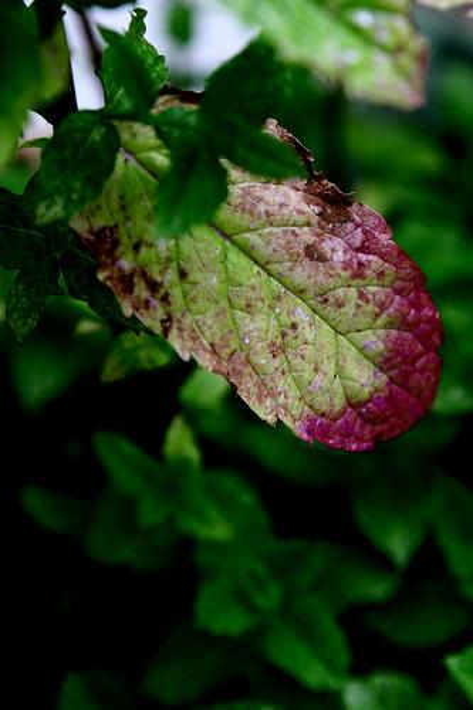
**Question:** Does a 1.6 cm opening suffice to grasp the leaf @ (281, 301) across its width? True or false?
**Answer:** false

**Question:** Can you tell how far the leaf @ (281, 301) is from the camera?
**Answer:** 18.8 cm

